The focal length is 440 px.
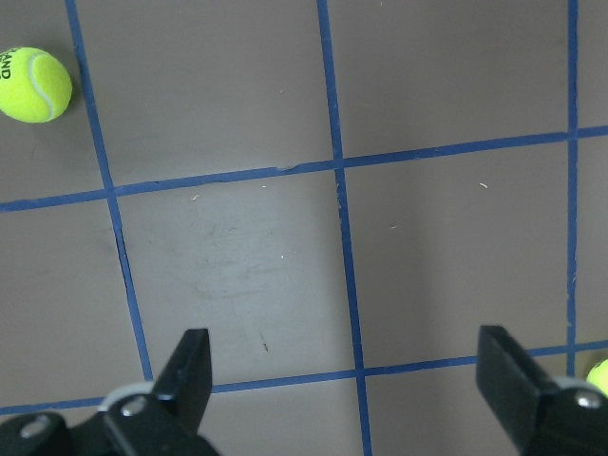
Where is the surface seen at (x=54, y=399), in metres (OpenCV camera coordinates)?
(-0.301, 0.203, 0.518)

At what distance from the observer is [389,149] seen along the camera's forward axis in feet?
1.505

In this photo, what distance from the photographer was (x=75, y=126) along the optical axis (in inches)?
17.80

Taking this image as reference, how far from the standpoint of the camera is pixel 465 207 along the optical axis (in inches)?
18.58

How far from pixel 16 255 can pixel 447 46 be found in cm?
50.2

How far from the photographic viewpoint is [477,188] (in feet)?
1.534

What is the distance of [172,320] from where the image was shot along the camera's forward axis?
0.498 metres

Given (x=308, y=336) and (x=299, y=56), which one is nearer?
(x=299, y=56)

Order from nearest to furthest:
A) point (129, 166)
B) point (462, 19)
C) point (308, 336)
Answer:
point (462, 19) < point (129, 166) < point (308, 336)

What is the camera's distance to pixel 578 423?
0.090 m

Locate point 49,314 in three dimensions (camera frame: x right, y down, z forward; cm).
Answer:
(-29.3, 9.9, 49.5)

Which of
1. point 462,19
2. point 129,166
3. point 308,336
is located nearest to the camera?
point 462,19

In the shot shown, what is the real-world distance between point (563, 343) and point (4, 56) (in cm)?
63.7

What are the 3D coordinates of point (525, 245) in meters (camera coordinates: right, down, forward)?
(0.232, 0.021, 0.481)

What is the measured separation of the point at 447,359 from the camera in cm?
51.0

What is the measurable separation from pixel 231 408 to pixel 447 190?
0.350 metres

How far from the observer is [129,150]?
0.458 m

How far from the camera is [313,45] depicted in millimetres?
436

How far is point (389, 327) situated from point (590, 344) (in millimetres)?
233

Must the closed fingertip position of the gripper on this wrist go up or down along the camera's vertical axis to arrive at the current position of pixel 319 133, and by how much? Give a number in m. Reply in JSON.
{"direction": "up", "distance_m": 0.134}

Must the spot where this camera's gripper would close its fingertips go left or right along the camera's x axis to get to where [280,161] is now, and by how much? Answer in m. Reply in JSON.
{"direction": "left", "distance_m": 0.044}

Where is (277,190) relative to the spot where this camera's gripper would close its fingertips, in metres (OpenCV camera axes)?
(-0.047, -0.076, 0.308)

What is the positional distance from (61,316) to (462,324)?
17.71 inches

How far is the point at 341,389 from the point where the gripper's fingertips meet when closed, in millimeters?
388

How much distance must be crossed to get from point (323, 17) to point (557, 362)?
0.458m
